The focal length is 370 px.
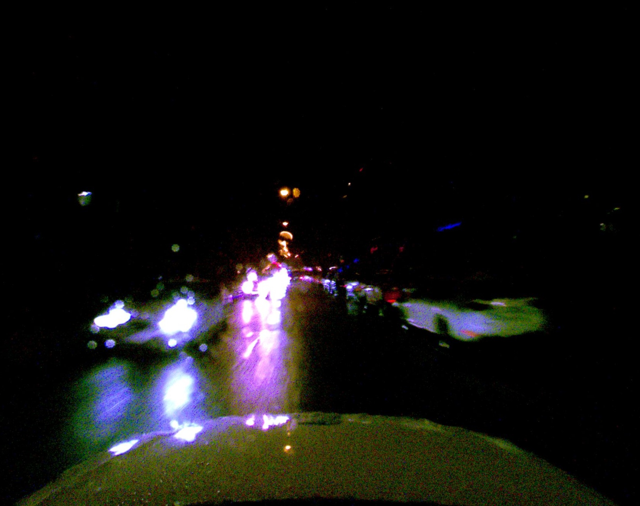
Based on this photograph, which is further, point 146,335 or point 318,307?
point 318,307

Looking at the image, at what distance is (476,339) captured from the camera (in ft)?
21.7

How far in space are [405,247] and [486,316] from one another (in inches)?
1462

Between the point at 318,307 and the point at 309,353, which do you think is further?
the point at 318,307

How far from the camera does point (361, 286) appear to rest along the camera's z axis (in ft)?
61.1

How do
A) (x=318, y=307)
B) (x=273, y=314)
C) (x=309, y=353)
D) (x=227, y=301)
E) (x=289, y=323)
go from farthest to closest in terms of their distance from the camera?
1. (x=318, y=307)
2. (x=273, y=314)
3. (x=289, y=323)
4. (x=227, y=301)
5. (x=309, y=353)

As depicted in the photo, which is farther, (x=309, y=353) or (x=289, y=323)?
(x=289, y=323)

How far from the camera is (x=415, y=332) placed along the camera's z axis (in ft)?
30.8

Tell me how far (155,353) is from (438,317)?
5.75 meters

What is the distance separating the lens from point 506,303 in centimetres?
670

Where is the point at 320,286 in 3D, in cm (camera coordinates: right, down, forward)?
(1, 355, 3950)

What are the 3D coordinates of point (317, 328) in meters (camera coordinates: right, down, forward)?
(-0.08, 2.05, 10.14)

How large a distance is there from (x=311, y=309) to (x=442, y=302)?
861 centimetres

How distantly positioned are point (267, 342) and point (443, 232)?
124ft

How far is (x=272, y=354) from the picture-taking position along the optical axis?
6.96 meters

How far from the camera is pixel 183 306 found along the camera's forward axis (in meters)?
7.87

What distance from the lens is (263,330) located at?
9897mm

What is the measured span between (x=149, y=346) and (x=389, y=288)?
7.93 m

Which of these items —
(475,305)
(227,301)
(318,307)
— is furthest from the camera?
(318,307)

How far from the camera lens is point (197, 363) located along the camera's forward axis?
20.7 ft

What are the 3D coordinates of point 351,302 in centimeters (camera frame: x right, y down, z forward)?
(158, 245, 1868)

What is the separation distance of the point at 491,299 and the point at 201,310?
5821mm

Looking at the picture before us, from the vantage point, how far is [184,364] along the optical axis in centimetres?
754
